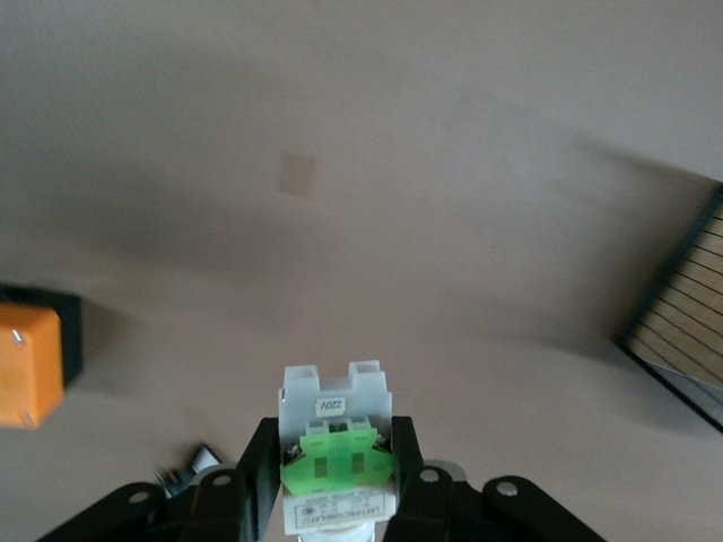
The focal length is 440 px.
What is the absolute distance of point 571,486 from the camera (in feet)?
1.505

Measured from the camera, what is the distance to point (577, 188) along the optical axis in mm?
339

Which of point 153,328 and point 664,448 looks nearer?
point 153,328

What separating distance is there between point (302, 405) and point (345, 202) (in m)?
0.208

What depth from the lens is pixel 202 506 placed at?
0.103m

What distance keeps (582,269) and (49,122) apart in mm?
415

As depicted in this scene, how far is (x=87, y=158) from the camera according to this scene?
0.304m

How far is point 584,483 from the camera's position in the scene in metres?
0.459

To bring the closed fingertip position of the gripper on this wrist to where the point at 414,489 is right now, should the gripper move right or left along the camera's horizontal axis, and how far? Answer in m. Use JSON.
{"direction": "right", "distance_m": 0.023}

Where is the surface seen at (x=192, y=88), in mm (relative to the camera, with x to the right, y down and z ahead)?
(-116, -126, 293)

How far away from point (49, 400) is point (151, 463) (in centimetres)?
12.8

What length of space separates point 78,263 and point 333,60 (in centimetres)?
24.3

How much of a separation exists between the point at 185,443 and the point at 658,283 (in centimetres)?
44.4

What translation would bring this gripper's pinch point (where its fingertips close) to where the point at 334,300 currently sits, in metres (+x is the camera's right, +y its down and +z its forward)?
(-0.014, -0.042, 0.195)

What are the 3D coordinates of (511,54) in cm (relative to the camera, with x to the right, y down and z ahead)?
(10.1, -15.3, 30.0)

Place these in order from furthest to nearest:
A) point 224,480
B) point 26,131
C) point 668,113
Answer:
point 668,113 > point 26,131 > point 224,480

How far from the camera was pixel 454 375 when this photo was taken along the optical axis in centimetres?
39.5

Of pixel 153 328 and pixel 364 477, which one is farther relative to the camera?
pixel 153 328

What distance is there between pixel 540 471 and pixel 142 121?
0.478 metres

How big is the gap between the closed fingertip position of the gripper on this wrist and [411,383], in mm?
239

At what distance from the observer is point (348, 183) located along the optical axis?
325 mm

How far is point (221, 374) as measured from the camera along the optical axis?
0.377 m

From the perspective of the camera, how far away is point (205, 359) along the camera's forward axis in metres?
0.370

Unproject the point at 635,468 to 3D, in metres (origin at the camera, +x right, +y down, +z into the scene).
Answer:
(0.284, 0.202, 0.455)

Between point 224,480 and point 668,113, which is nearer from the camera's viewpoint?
point 224,480

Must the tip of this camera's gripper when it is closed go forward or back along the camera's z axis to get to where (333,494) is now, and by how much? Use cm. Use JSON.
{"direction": "back", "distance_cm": 1.9}

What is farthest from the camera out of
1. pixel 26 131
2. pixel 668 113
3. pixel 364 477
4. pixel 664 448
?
pixel 664 448
